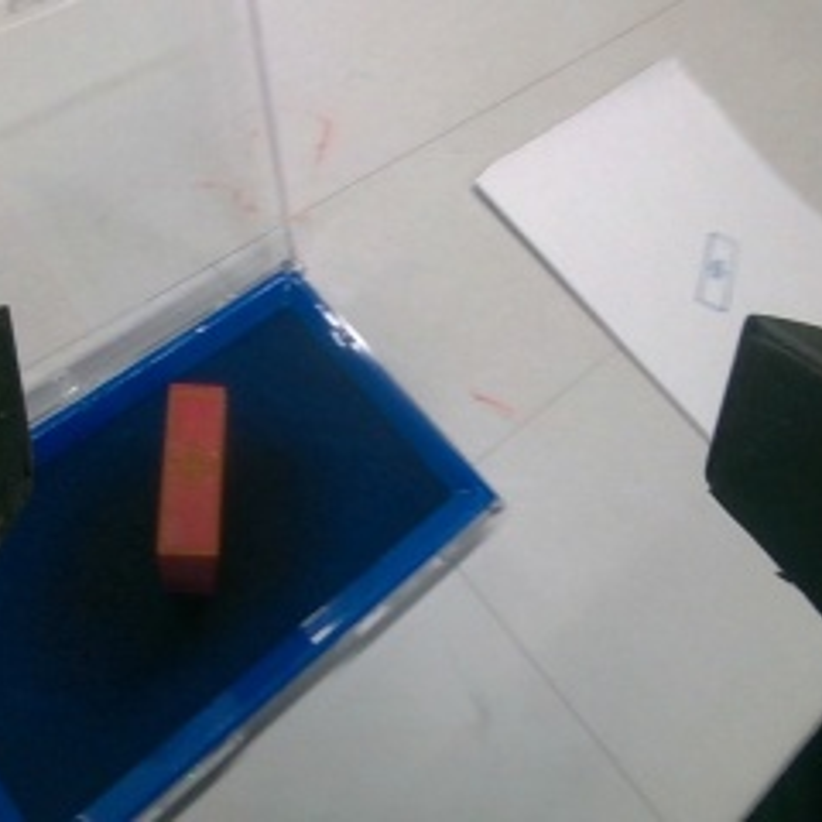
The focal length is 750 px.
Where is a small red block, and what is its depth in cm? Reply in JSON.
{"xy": [179, 566], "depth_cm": 14.7}
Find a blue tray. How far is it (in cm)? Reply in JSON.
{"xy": [94, 679], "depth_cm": 15.7}
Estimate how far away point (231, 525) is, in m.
0.174
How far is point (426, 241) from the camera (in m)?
0.232
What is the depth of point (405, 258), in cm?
22.8
